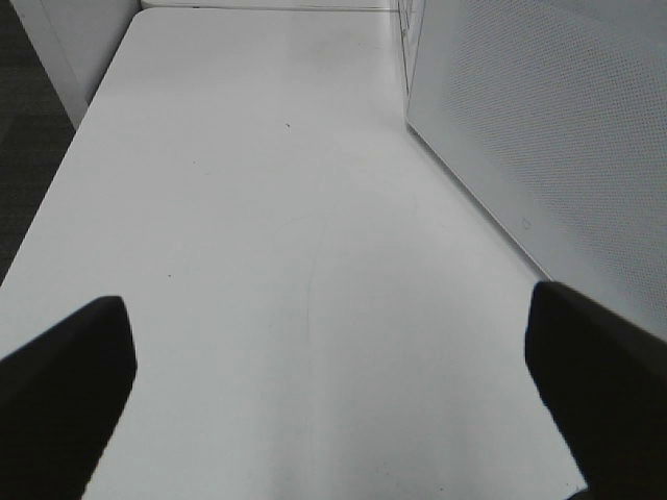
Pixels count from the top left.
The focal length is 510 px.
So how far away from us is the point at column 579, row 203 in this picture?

In camera coordinates, the point at column 579, row 203 has a depth of 36 cm.

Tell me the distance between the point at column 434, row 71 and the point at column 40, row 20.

The straight-line distance between the point at column 434, row 71 and the point at column 40, row 20 is 38 cm.

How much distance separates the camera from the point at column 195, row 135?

From the viewpoint of this photo, the point at column 195, row 135 is 54 cm away.

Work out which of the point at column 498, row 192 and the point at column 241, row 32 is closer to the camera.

Between the point at column 498, row 192 and the point at column 241, row 32, the one that comes first in depth is the point at column 498, row 192.

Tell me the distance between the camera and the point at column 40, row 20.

The z-distance from the camera to the point at column 40, row 20 is 51 cm.

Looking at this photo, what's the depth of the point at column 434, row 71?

Measured from the camera, the point at column 434, row 71 is 47 cm away.

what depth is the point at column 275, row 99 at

The camera is separated from the point at column 275, row 99 by 58 cm.

